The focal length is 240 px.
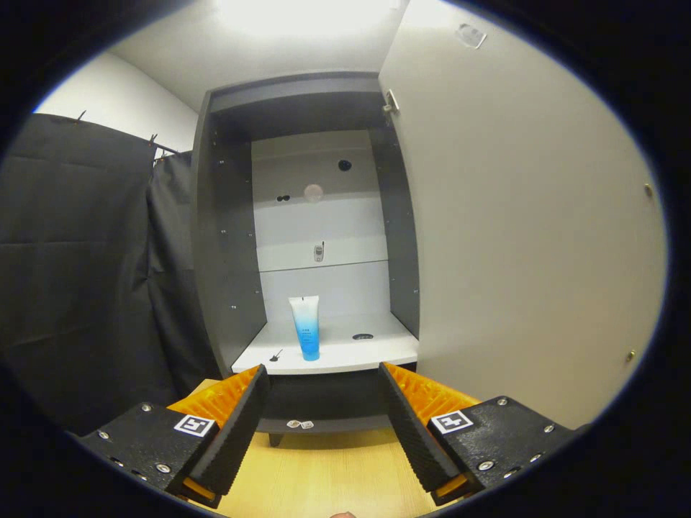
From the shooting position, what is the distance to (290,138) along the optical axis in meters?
0.610

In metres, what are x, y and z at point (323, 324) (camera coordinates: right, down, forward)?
(-0.055, 0.194, 0.583)

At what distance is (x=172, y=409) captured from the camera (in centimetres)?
5.9

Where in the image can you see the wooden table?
[320, 475]

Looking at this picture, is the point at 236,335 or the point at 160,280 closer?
the point at 236,335

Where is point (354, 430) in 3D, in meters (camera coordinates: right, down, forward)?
(0.024, 0.345, 0.309)

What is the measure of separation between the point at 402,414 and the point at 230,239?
473 mm

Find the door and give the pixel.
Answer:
(536, 237)

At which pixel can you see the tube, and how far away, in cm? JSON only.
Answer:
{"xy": [306, 326], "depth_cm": 38.7}

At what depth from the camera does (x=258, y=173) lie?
0.610 metres

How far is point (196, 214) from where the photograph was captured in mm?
317

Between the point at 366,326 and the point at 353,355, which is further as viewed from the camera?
the point at 366,326

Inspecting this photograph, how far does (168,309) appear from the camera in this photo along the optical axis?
2.805ft

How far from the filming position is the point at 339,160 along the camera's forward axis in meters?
0.628

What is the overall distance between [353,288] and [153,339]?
3.088ft

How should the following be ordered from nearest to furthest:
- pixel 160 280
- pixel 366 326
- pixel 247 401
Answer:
1. pixel 247 401
2. pixel 366 326
3. pixel 160 280

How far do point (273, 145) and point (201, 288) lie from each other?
1.740 ft

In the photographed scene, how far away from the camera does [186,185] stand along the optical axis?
1.000 meters

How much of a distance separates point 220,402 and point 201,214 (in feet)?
1.158

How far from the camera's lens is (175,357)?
0.799 metres

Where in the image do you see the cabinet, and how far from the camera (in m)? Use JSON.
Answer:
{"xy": [227, 237], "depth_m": 0.435}
